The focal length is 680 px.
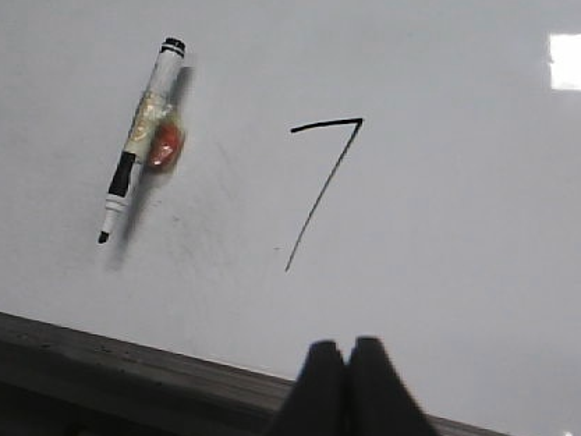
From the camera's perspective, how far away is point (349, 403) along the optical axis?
0.302 ft

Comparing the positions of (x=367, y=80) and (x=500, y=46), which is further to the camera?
(x=367, y=80)

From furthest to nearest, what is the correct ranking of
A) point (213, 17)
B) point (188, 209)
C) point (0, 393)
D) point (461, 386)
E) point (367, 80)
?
point (0, 393)
point (213, 17)
point (188, 209)
point (367, 80)
point (461, 386)

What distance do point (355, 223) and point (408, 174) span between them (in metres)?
0.039

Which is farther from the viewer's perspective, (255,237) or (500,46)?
(255,237)

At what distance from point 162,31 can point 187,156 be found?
10.4 cm

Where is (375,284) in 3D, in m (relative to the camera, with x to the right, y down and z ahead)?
(0.045, 0.035, 0.356)

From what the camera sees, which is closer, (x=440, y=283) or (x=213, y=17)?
(x=440, y=283)

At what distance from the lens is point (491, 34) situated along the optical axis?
366 millimetres

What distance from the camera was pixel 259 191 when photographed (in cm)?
40.8

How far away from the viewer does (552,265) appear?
0.316 m

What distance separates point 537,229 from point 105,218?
10.89 inches

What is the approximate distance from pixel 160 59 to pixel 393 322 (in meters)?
0.226

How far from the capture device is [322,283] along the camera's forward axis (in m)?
0.371

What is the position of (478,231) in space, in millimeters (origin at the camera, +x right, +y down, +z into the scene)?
(95, 7, 338)

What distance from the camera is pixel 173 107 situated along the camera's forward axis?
0.450 m

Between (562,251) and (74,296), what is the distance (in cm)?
30.0

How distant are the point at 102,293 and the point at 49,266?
52mm

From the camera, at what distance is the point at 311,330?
36.6 centimetres

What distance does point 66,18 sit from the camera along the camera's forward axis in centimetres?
53.8

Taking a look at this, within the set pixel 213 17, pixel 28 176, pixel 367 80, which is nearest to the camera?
pixel 367 80

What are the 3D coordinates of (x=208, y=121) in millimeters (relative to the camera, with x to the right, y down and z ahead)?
(-52, -62, 442)

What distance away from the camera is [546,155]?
0.333 meters
